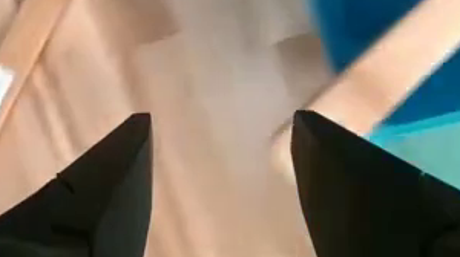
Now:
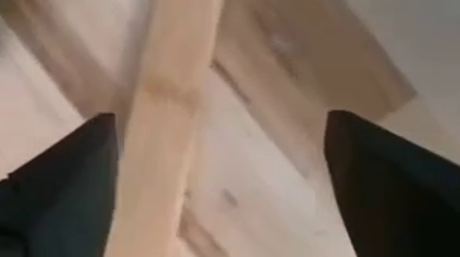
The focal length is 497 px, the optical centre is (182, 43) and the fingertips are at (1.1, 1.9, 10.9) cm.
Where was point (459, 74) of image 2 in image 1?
[205, 29]
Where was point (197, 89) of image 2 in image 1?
out of view
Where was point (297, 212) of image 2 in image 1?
[99, 71]
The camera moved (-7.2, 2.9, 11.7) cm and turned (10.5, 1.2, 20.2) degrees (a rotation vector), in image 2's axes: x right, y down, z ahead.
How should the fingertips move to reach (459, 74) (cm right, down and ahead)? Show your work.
Match in image 1: (205, 29)
Lens distortion: small
With the camera's turn undone = (205, 29) rotated by (-10.5, -1.2, -20.2) degrees = (205, 113)
Disparity in x = 205 - 459 = -254 px
Pixels from centre = 205 - 182 = 23 px
Depth = (focal length · move right - pixels from centre · move ahead) / disparity = (497 · (-7.2) - 23 · 11.7) / (-254) = (-3578.4 - 269.1) / (-254) = -3847.5 / (-254) = 15.1 cm
Right of the camera = (x - centre x) · depth / focal length = (459 - 182) · 15.1 / 497 = 8.4 cm
Down from the camera = (y - centre y) · depth / focal length = (74 - 43) · 15.1 / 497 = 0.9 cm
Offset = (right, down, depth) - fingertips = (8.4, 0.9, 15.1) - (1.1, 1.9, 10.9) = (7.3, -1.0, 4.2) cm
Between the fingers? no
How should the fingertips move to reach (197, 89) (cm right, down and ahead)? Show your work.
Match in image 1: out of view, so can't triangulate
Estimated depth ≈ 15.5 cm
Right of the camera = (x - centre x) · depth / focal length = (197 - 182) · 15.5 / 497 = 0.5 cm
Down from the camera = (y - centre y) · depth / focal length = (89 - 43) · 15.5 / 497 = 1.4 cm
Offset = (right, down, depth) - fingertips = (0.5, 1.4, 15.5) - (1.1, 1.9, 10.9) = (-0.6, -0.5, 4.6) cm
Between the fingers? no
